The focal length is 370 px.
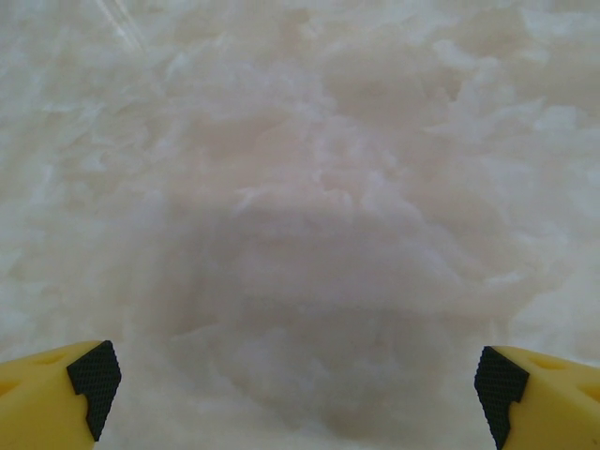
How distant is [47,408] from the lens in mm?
70

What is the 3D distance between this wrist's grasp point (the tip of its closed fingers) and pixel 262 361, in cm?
6.3

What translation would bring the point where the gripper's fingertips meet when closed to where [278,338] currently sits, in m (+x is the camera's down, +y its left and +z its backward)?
(0.012, 0.007, -0.060)

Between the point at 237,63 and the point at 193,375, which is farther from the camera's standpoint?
the point at 237,63

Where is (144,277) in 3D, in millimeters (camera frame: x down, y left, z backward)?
(23, 70, -173)

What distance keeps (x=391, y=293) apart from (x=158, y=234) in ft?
0.370

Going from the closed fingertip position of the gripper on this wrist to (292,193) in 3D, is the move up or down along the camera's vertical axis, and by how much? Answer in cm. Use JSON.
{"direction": "up", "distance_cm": 5.1}

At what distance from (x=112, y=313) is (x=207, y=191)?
7.2 centimetres

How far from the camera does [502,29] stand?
7.78 inches

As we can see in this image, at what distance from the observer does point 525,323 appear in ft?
0.469

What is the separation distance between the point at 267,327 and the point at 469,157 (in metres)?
0.121

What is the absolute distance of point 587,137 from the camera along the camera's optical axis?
16.8 centimetres

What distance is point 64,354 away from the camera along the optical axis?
0.082 metres

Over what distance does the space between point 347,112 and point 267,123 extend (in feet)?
0.139

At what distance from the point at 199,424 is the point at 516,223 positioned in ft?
0.513

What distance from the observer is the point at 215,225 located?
17.8 cm

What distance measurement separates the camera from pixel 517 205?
0.161 metres

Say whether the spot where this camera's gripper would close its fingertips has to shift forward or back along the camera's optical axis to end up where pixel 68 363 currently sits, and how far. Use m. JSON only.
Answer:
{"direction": "back", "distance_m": 0.017}

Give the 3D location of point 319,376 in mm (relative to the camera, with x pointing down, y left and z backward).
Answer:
(59, -10, -147)

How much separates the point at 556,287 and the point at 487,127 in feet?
0.262

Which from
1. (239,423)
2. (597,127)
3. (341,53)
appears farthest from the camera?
(341,53)

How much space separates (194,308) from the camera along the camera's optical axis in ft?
0.538

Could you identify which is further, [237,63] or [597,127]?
[237,63]

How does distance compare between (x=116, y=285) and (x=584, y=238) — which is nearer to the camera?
(x=584, y=238)

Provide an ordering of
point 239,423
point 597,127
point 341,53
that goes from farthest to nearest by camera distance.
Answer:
point 341,53 → point 597,127 → point 239,423

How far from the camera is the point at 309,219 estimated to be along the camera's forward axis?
172 mm

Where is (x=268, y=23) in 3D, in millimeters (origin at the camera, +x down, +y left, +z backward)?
(-126, 16, -225)
